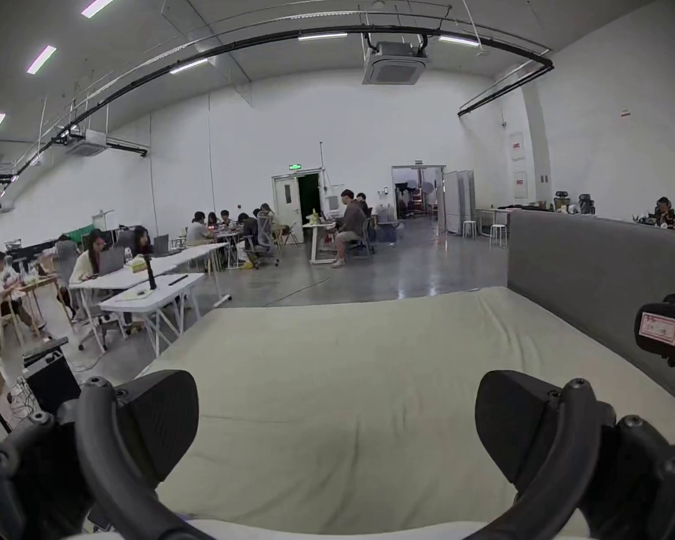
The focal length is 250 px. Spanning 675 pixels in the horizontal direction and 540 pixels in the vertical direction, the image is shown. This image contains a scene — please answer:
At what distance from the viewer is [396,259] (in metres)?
4.46

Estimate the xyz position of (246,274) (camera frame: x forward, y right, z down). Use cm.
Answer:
(430.3, -164.3, 10.2)

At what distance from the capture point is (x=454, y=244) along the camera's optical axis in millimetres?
5311

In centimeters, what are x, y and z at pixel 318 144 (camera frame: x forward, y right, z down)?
(639.4, -52.0, -353.9)

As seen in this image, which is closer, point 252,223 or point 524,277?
point 524,277

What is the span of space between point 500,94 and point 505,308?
19.984 ft

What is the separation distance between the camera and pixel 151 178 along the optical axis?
21.447 feet

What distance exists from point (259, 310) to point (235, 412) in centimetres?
85.2

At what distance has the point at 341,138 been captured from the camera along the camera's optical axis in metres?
6.35

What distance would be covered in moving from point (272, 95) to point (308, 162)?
96.04 inches

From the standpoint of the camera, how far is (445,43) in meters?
4.16

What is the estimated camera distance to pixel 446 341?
94.5cm

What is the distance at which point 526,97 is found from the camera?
4.67 metres

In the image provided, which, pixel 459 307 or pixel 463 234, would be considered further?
pixel 463 234

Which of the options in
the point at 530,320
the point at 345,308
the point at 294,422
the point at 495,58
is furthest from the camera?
the point at 495,58

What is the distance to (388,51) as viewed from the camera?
104.40 inches

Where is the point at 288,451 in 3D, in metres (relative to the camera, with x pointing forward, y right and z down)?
(0.524, -0.122, 0.468)

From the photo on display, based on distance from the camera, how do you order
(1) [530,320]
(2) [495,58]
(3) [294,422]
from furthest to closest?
(2) [495,58], (1) [530,320], (3) [294,422]

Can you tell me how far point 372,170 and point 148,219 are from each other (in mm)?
7680

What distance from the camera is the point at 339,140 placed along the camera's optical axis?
20.886 ft

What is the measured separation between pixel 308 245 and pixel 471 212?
4.47 metres

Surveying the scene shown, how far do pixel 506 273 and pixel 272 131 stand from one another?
22.145 ft

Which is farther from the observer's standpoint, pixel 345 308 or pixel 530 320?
pixel 345 308
